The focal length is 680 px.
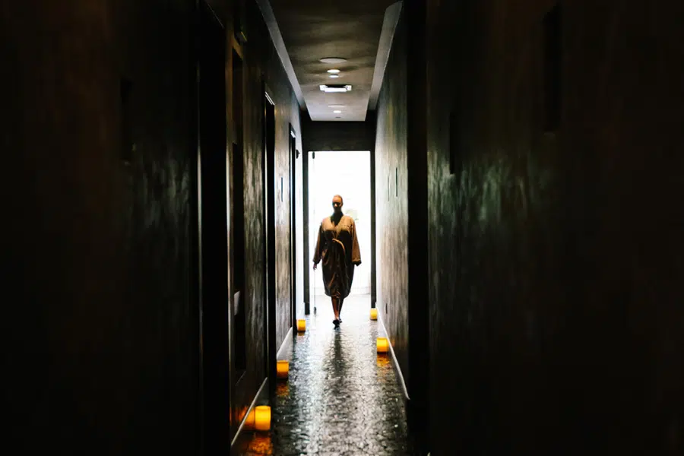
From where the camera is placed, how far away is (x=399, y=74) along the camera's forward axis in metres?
5.21

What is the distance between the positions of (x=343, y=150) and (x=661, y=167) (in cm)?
992

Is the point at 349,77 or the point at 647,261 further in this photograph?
the point at 349,77

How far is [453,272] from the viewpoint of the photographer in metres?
2.66

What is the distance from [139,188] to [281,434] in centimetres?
267

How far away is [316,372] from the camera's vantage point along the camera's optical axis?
5945 millimetres

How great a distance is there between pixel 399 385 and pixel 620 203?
178 inches

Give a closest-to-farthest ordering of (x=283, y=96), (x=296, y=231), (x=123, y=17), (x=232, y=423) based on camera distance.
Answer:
(x=123, y=17) < (x=232, y=423) < (x=283, y=96) < (x=296, y=231)

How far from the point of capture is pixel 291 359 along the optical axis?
658 cm

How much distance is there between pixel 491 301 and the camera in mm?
1961

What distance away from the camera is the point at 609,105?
105 cm

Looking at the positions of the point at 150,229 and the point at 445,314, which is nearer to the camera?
the point at 150,229

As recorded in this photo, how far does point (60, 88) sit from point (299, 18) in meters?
3.92

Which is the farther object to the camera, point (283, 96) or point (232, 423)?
point (283, 96)

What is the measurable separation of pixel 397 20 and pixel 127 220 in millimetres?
3839

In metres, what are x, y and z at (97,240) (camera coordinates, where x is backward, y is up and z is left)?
(-1.64, -0.03, 0.59)

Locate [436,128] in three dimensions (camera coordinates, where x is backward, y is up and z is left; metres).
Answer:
(-3.10, 0.45, -0.43)

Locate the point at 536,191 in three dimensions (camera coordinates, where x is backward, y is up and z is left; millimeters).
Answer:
(-1479, 79, -426)

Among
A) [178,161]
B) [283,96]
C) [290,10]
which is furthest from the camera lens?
[283,96]

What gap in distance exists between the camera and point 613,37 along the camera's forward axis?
1036mm

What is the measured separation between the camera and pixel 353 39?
5.73m

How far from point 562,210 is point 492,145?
26.8 inches

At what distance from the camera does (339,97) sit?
8.53m
